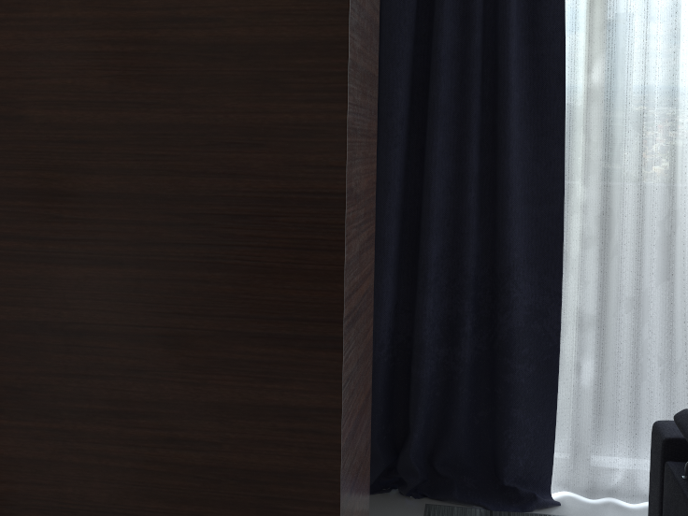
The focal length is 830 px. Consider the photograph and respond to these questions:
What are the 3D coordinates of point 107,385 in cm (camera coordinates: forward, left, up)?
(171, 48, -26)

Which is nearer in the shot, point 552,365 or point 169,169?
point 169,169

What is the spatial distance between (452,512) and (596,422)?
653mm

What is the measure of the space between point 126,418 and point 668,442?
1697 millimetres

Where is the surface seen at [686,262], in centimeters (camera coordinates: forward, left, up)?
(314, -130, -1)

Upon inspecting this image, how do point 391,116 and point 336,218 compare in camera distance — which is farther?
point 391,116

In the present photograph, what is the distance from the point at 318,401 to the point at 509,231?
65.7 inches

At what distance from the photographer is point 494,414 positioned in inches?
129

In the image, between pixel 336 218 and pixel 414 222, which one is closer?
pixel 336 218

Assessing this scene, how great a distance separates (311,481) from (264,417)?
6.1 inches

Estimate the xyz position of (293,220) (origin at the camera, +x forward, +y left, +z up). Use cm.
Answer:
(160, 10, 7)

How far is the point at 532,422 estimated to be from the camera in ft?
10.6

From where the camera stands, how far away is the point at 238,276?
1628 millimetres

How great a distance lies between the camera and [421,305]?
318 cm

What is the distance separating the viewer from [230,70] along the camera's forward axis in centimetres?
157

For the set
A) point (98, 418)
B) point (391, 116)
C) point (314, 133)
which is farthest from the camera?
point (391, 116)

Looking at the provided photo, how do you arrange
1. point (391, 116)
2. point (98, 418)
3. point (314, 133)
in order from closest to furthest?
point (314, 133) → point (98, 418) → point (391, 116)

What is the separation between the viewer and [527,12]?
305 centimetres

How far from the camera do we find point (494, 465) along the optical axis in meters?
3.31

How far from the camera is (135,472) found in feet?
5.64

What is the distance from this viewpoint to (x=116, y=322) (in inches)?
66.3

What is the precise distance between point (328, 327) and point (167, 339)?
0.33m

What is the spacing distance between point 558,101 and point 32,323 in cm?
209
